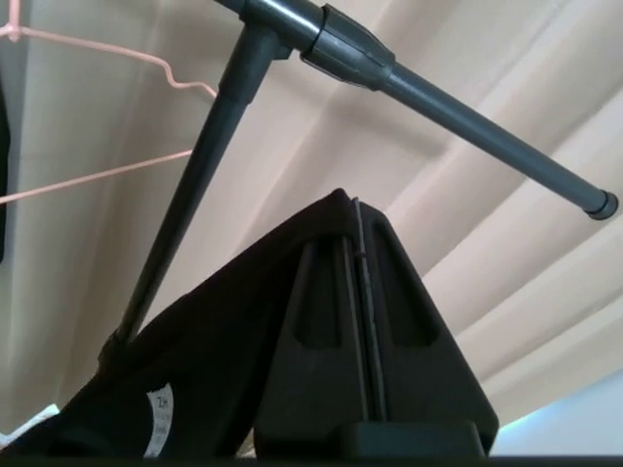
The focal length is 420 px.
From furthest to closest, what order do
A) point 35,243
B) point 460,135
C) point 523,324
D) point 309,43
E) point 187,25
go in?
point 523,324, point 35,243, point 187,25, point 460,135, point 309,43

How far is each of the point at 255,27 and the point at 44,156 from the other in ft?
1.29

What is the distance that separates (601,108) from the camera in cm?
50.1

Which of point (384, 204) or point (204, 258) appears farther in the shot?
point (204, 258)

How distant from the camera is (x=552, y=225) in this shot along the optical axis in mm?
642

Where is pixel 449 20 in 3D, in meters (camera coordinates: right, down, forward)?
(0.151, -0.232, 0.451)

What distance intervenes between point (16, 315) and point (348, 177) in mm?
589

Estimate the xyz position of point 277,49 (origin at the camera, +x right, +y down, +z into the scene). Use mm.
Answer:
(-20, -109, 249)

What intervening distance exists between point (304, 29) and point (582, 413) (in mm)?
1119

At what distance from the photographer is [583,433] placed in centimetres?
95.5

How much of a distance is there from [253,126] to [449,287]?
43.5 cm

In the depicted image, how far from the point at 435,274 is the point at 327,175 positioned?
0.25m

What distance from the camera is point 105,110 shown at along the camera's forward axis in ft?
1.67

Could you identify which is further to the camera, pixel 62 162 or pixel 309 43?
pixel 62 162

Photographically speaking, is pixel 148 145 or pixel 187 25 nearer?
pixel 187 25

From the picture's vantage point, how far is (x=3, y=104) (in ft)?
1.56

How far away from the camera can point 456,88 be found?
477 mm

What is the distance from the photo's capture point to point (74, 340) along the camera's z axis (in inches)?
34.21

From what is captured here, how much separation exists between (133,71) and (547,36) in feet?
1.53

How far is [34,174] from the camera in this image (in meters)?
0.52

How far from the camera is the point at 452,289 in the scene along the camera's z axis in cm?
73.3

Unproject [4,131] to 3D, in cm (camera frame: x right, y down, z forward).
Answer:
(-35.0, -11.7, 48.2)

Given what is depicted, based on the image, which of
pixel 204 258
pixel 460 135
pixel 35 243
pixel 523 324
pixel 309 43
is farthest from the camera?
pixel 523 324
